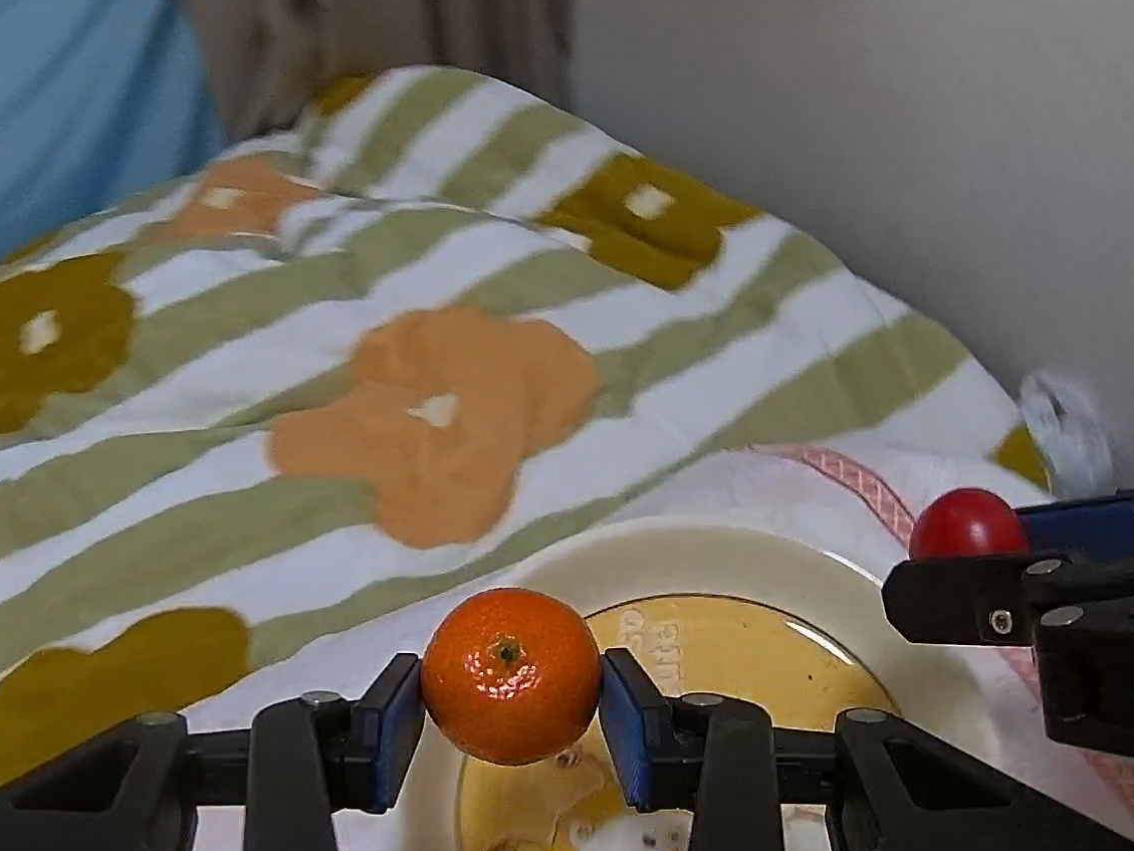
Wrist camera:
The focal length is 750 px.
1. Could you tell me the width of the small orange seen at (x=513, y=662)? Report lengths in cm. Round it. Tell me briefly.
The breadth of the small orange seen at (x=513, y=662) is about 3 cm.
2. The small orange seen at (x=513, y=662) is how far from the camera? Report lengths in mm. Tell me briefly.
In this image, the depth of the small orange seen at (x=513, y=662) is roughly 138 mm.
